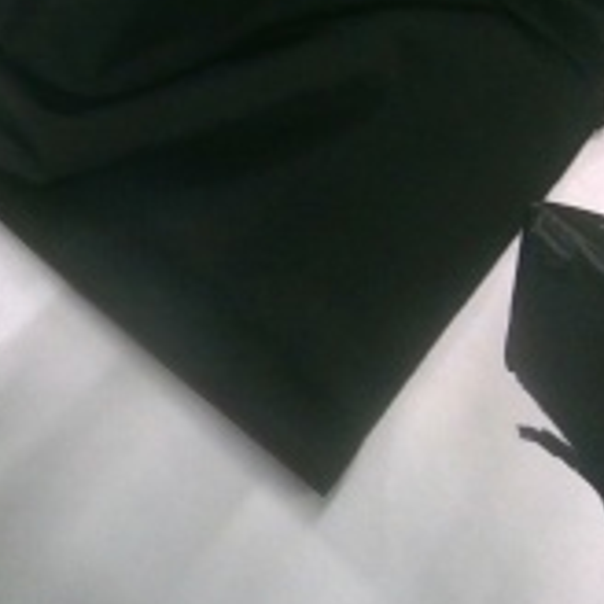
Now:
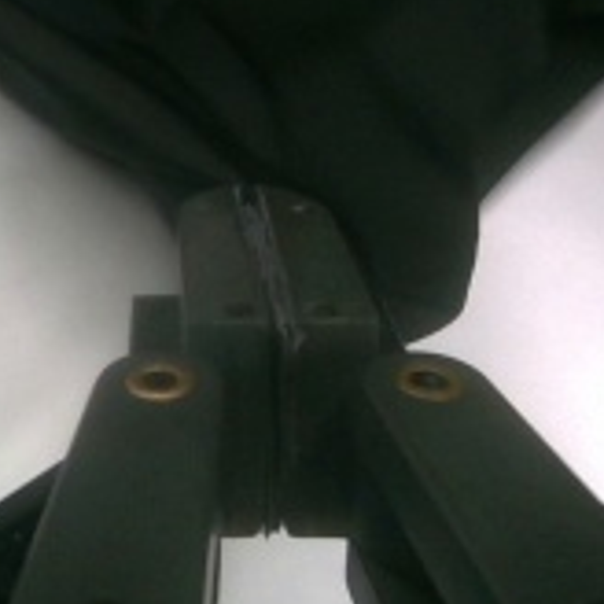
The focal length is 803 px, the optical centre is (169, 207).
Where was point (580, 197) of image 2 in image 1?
out of view
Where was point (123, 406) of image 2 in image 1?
[586, 325]
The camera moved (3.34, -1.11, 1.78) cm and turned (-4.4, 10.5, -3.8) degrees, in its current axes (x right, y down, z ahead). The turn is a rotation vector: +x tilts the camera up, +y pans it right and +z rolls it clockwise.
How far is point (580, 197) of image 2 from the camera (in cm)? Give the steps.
In image 1: out of view, so can't triangulate
Estimated depth ≈ 20.0 cm
